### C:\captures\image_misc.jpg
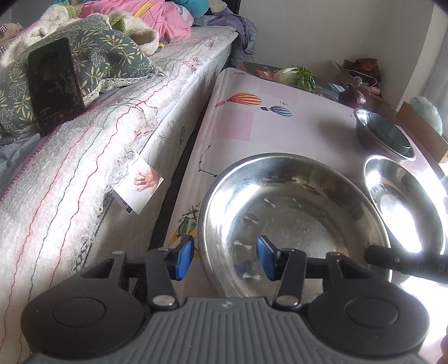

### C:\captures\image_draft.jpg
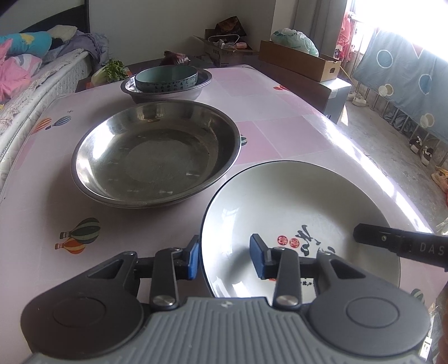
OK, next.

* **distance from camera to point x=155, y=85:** 27.4 cm.
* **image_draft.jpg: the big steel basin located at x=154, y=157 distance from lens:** 23.3 cm.
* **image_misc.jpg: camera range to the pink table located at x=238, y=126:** 30.3 cm.
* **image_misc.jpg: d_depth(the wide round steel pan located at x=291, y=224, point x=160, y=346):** 14.8 cm.
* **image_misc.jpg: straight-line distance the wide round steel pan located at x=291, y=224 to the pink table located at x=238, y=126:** 17.7 cm.
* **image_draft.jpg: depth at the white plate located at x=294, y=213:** 18.7 cm.
